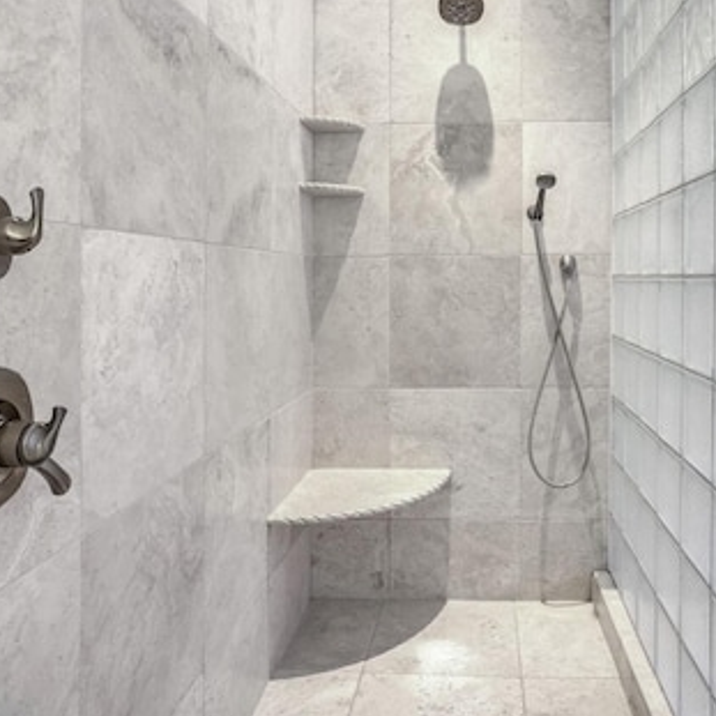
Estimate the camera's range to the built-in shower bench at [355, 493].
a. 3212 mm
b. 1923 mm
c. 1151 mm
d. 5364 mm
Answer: b
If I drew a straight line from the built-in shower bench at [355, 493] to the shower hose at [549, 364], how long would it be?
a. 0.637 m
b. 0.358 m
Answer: a
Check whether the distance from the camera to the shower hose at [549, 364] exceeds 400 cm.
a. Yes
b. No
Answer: b
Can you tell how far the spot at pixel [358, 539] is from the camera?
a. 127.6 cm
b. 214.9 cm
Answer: b
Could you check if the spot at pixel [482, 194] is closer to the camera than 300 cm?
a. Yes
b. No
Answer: a
